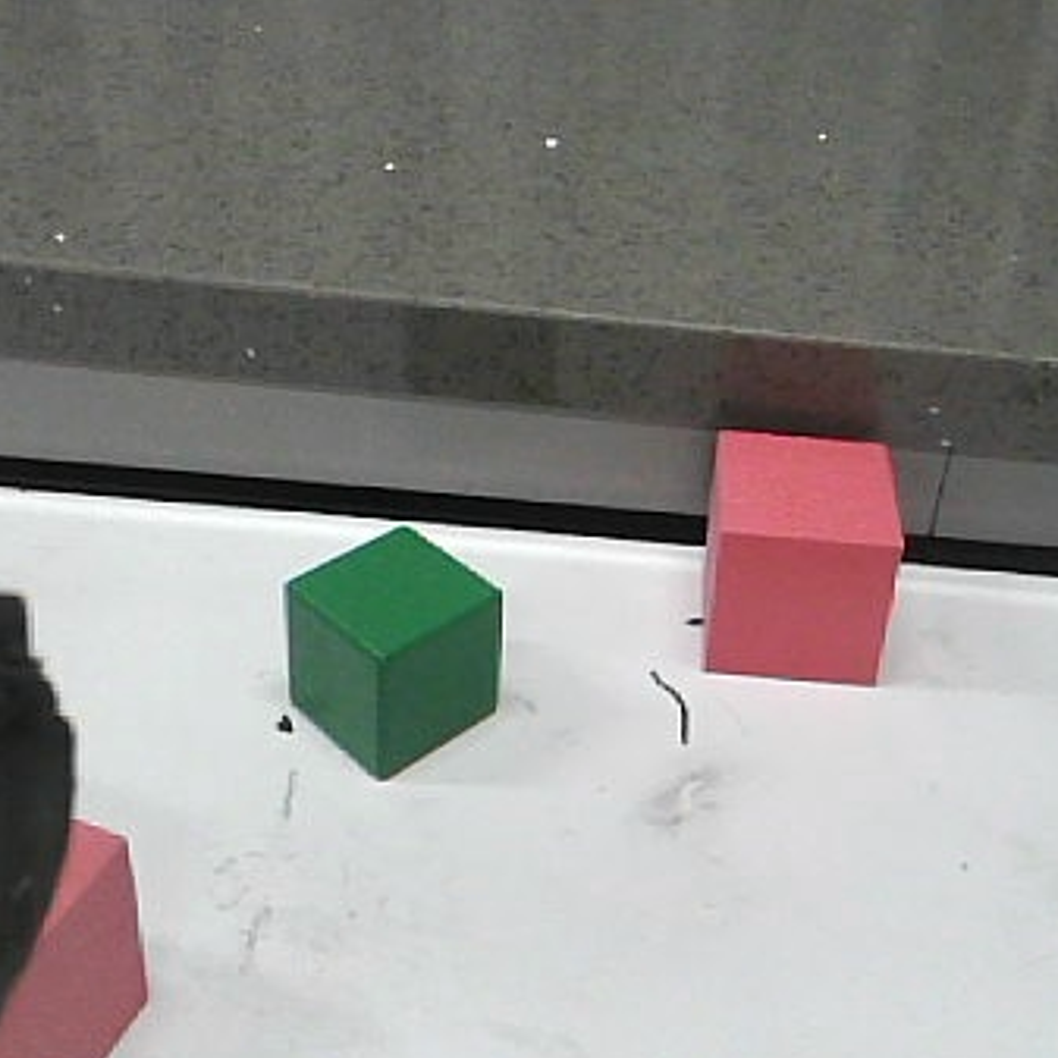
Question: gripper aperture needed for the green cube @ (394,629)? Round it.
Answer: Close to 7 centimeters.

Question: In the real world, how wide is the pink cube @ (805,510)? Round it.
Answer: About 6 centimeters, judging by the image.

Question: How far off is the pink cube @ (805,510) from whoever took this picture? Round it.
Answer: It's about 50 centimeters away.

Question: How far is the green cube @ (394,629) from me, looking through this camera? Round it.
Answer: Depth: 45 centimeters.

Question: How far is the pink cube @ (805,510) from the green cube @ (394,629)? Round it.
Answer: Looks like 14 centimeters.

